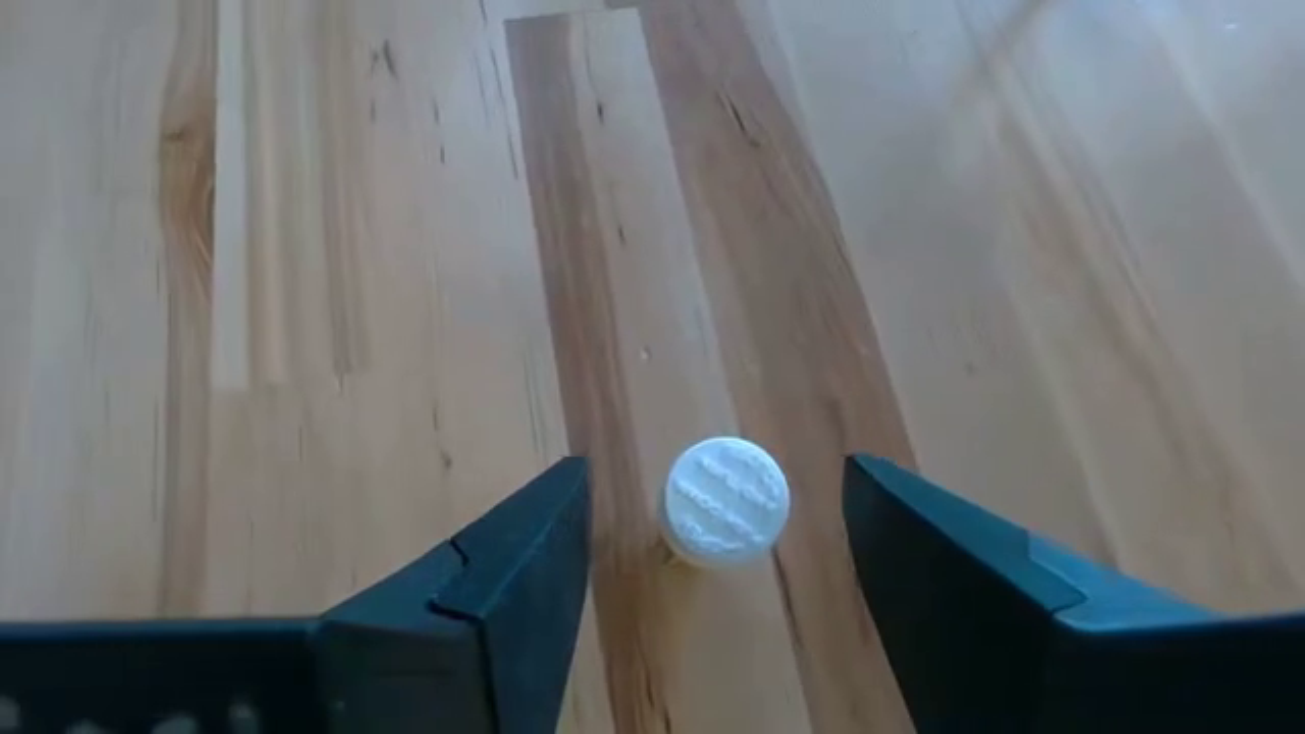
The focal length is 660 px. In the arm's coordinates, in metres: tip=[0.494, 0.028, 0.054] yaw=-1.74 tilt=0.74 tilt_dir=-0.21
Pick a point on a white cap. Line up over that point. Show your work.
White cap: at (726, 488)
Spot straight below the gripper: (732, 480)
Offset right in the image: about -0.002 m
Offset up in the image: about -0.003 m
Image right, in the arm's axes = (cos(yaw), sin(yaw)) = (cos(-1.74), sin(-1.74)) = (-0.168, -0.986)
Image up, in the arm's axes = (-sin(yaw), cos(yaw)) = (0.986, -0.168)
Move = offset right * image right + offset up * image up = -0.002 * (-0.168, -0.986) + (-0.003) * (0.986, -0.168) = (-0.003, 0.002) m
New position = tip + move = (0.494, 0.028) + (-0.003, 0.002) = (0.491, 0.030) m
Distance to move = sqrt((-0.003)^2 + 0.002^2) = 0.004 m
Lined up already (within 0.02 m)? 0.004 < 0.02, so yes
